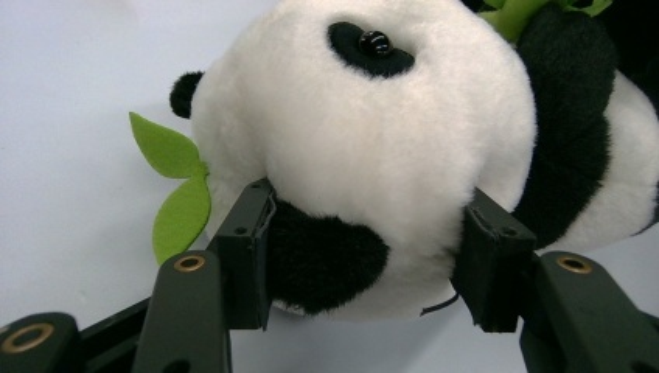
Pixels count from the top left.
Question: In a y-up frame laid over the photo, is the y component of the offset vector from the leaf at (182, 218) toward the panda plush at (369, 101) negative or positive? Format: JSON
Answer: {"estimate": "positive"}

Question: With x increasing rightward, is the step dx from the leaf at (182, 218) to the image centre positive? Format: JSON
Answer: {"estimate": "yes"}

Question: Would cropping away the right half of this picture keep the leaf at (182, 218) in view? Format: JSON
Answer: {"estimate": "yes"}

